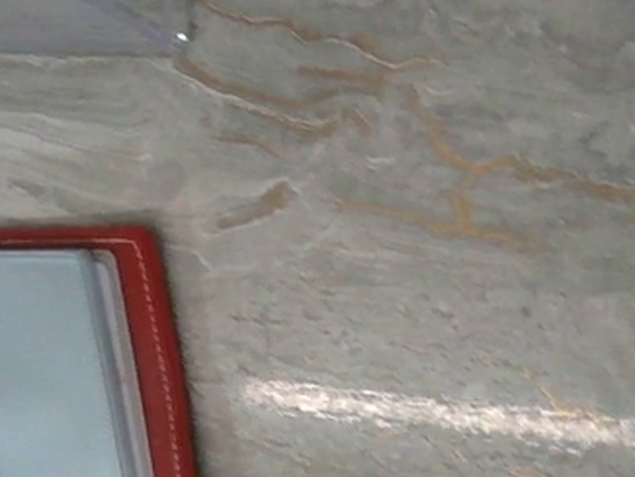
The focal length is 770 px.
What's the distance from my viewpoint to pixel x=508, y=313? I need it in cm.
17.2 centimeters.
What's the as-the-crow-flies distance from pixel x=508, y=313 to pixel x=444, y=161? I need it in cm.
3.8 centimeters.
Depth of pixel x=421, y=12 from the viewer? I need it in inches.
6.5 inches.
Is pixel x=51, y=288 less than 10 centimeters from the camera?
No.
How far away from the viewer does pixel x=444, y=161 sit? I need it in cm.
17.0 centimeters.
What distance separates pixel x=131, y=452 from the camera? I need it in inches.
8.6 inches.
